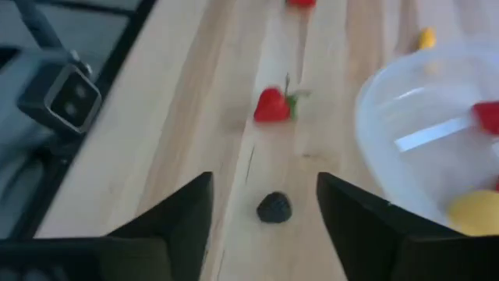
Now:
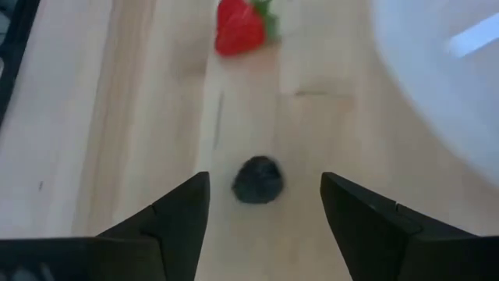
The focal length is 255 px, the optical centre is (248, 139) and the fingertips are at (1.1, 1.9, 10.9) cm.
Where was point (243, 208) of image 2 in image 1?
[263, 225]
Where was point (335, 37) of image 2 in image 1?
[332, 124]
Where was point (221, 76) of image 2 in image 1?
[255, 135]
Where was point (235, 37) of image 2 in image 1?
[270, 112]
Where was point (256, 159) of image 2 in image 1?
[274, 193]
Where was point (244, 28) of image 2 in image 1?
[277, 108]
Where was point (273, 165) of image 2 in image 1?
[285, 199]
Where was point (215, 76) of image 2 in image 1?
[250, 134]
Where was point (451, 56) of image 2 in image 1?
[396, 150]
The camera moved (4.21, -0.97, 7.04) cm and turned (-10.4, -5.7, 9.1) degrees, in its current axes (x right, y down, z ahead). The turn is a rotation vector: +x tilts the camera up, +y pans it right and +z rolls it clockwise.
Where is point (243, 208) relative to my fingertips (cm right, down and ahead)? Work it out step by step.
Same point in image 1: (263, 225)
Lens distortion: small
Corrected for the turn = (263, 225) rotated by (10.4, 5.7, -9.1) degrees = (297, 172)
Disparity in x = 297 - 243 = 54 px
Pixels from centre = 297 - 248 = 49 px
Depth = (focal length × move right - pixels from centre × move ahead) / disparity = (255 × 4.21 - 49 × 7.04) / 54 = (1073.55 - 344.96) / 54 = 728.59 / 54 = 13.5 cm
Right of the camera = (x - centre x) × depth / focal length = (243 - 248) × 13.5 / 255 = -0.3 cm
Down from the camera = (y - centre y) × depth / focal length = (208 - 139) × 13.5 / 255 = 3.7 cm
Offset = (right, down, depth) - fingertips = (-0.3, 3.7, 13.5) - (1.1, 1.9, 10.9) = (-1.4, 1.8, 2.6) cm
Between the fingers? no
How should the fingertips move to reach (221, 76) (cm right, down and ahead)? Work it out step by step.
Same point in image 1: (255, 135)
Lens distortion: small
Corrected for the turn = (255, 135) rotated by (10.4, 5.7, -9.1) degrees = (276, 85)
Disparity in x = 276 - 221 = 55 px
Pixels from centre = 276 - 248 = 28 px
Depth = (focal length × move right - pixels from centre × move ahead) / disparity = (255 × 4.21 - 28 × 7.04) / 55 = (1073.55 - 197.12) / 55 = 876.43 / 55 = 15.9 cm
Right of the camera = (x - centre x) × depth / focal length = (221 - 248) × 15.9 / 255 = -1.7 cm
Down from the camera = (y - centre y) × depth / focal length = (76 - 139) × 15.9 / 255 = -3.9 cm
Offset = (right, down, depth) - fingertips = (-1.7, -3.9, 15.9) - (1.1, 1.9, 10.9) = (-2.8, -5.8, 5.0) cm
Between the fingers? no
